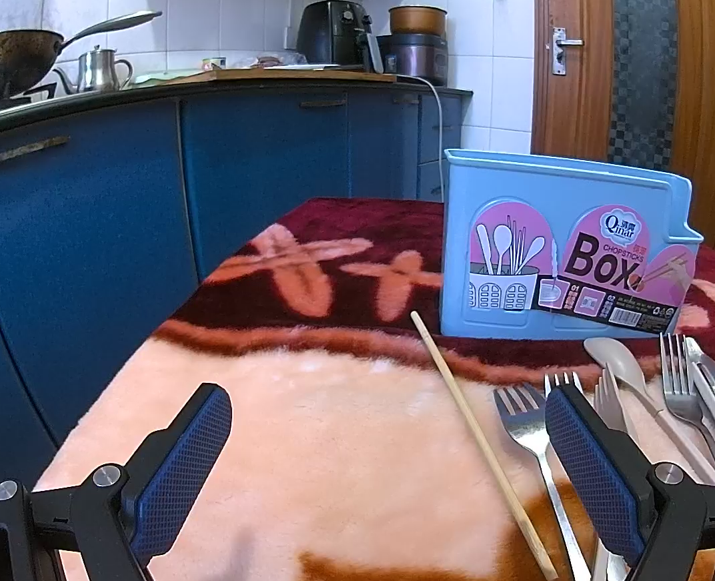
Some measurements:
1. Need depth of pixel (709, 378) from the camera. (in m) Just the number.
0.180
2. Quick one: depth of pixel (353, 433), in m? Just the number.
0.186
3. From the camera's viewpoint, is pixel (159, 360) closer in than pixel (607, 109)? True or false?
True
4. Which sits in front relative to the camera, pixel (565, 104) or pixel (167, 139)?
pixel (167, 139)
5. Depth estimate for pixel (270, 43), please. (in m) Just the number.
1.248
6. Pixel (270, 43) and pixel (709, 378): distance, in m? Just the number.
1.513
